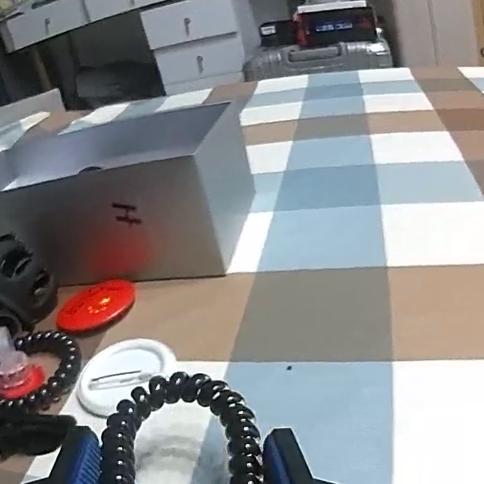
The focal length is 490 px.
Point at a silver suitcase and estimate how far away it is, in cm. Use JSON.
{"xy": [354, 53], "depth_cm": 123.6}
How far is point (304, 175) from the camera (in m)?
0.315
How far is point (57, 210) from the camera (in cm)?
24.3
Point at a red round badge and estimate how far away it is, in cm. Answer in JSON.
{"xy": [92, 308], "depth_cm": 23.6}
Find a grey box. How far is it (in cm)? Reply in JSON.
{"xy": [141, 197], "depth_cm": 22.5}
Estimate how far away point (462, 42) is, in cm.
125.3
